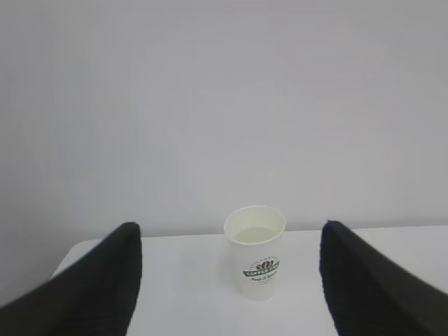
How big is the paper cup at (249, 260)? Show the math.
True span ≈ 12.9 cm
Opposite edges: (245, 296), (257, 206)
Span in pixels = √((257 − 245)² + (296 − 206)²) = 91 px
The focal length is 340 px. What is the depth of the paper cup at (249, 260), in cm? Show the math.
Distance = focal length × true span / span in pixels = 340 × 12.9 / 91 = 48.2 cm
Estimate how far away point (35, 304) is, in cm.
7.1
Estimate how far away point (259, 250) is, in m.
0.44
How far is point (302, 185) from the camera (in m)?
0.61
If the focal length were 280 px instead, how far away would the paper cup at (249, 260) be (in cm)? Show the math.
Distance = focal length × true span / span in pixels = 280 × 12.9 / 91 = 39.7 cm
